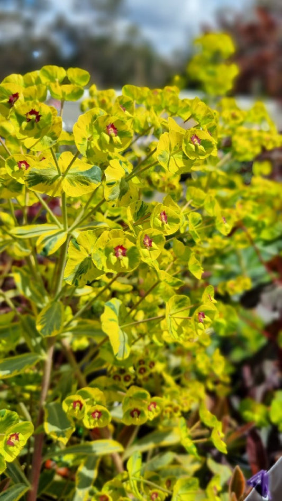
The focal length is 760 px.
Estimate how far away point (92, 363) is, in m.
0.484
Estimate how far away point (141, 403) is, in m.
0.425
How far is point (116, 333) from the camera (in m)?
0.407
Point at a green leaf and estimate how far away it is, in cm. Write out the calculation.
Pixel: (89, 449)
Edges: (46, 454), (121, 445)
Span in pixels = √((121 - 46)² + (454 - 445)²) = 76 px
Physical span ≈ 4.5 cm
Depth = focal length × physical span / span in pixels = 760 × 4.5 / 76 = 45.0 cm
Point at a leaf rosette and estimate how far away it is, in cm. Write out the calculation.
Pixel: (65, 178)
Edges: (24, 176), (100, 176)
Span in pixels = 100 - 24 = 76 px
Physical span ≈ 3.8 cm
Depth = focal length × physical span / span in pixels = 760 × 3.8 / 76 = 38.0 cm
